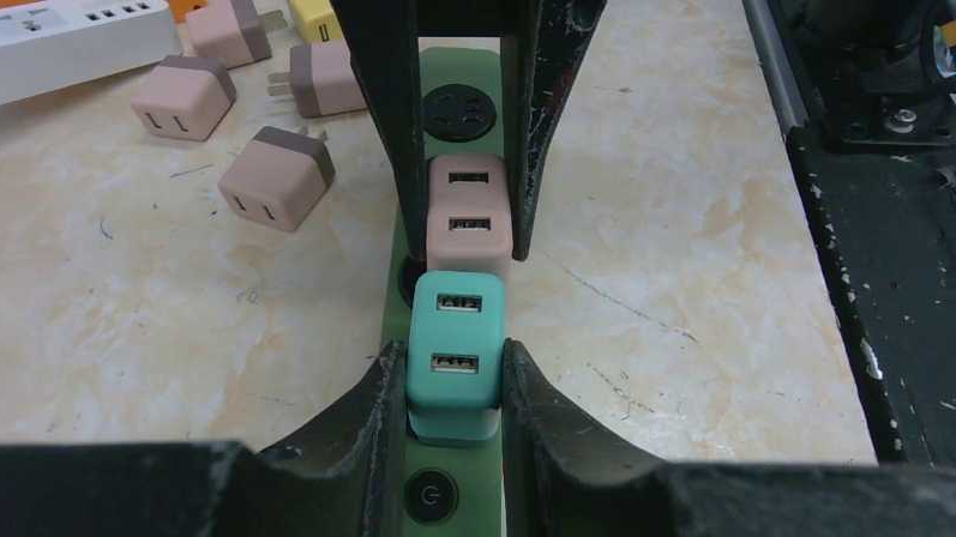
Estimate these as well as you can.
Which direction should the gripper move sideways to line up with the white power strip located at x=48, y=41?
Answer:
Left.
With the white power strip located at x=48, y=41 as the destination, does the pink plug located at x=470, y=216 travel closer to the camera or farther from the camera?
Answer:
Farther.
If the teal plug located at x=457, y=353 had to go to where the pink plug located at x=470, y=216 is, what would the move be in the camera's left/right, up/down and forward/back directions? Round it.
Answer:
Right 0 cm, then up 4 cm, then forward 2 cm.
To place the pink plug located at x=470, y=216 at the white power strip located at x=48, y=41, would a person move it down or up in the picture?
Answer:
Up.
